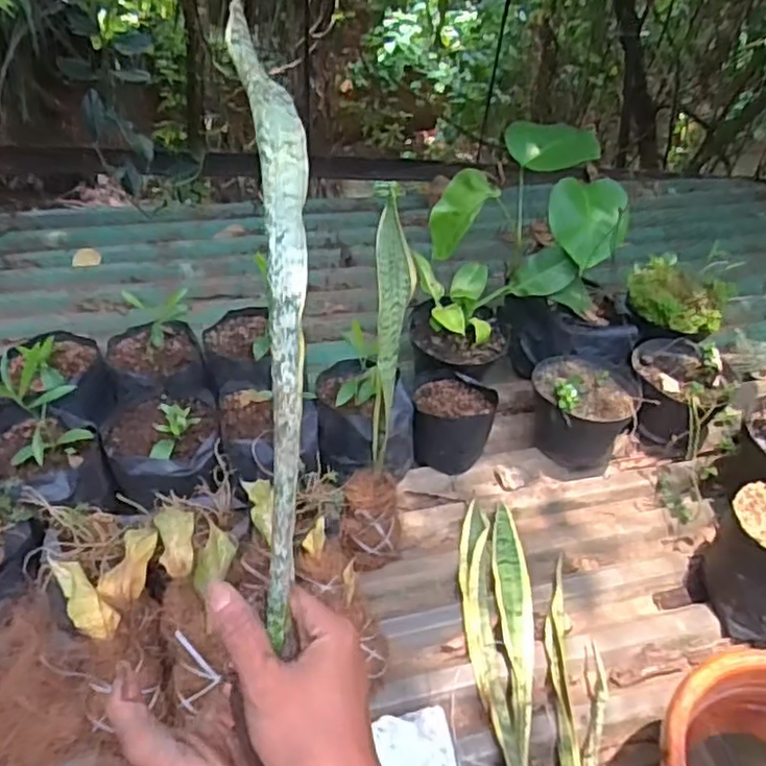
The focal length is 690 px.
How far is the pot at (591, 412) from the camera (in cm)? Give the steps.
Edges: (581, 357), (581, 474)
True span ≈ 19.5 cm
Span in the image = 474 - 357 = 117 px
Distance = focal length × true span / span in the image = 690 × 19.5 / 117 = 115.0 cm
